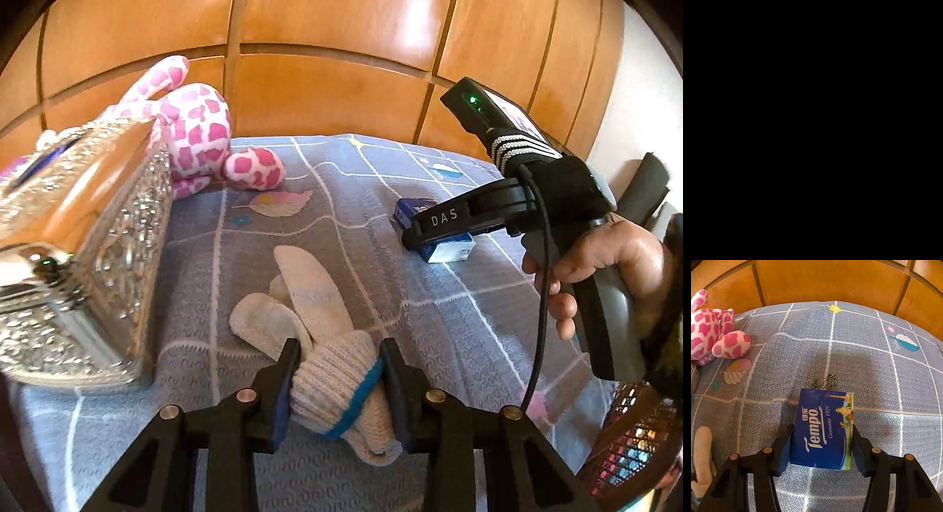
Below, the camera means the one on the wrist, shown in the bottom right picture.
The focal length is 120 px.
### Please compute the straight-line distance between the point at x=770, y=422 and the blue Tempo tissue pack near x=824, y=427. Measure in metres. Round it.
The distance is about 0.06 m.

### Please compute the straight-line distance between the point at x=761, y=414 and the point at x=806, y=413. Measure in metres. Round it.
The distance is about 0.06 m.

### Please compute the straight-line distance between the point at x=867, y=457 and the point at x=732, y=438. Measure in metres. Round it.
The distance is about 0.15 m.

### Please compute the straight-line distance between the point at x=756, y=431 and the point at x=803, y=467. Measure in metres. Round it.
The distance is about 0.06 m.

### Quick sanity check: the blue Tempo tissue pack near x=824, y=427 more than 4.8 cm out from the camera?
Yes.

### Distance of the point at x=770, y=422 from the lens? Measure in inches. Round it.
Depth: 5 in.

